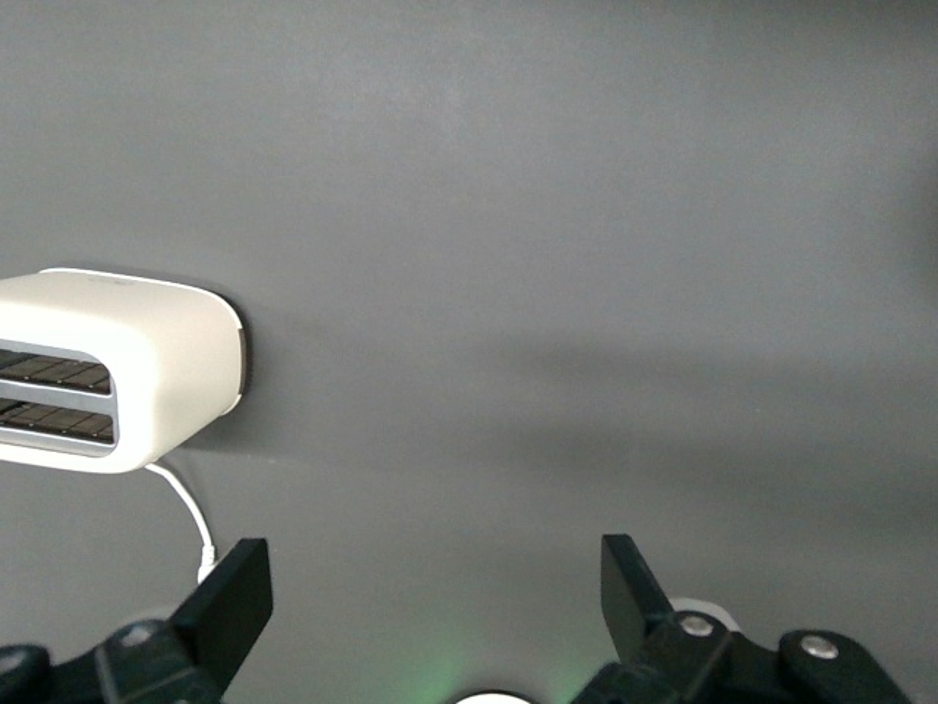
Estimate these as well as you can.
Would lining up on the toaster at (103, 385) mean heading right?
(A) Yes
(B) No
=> B
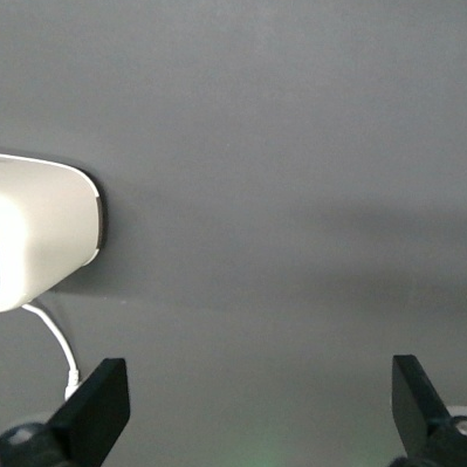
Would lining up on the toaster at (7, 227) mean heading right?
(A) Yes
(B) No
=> B
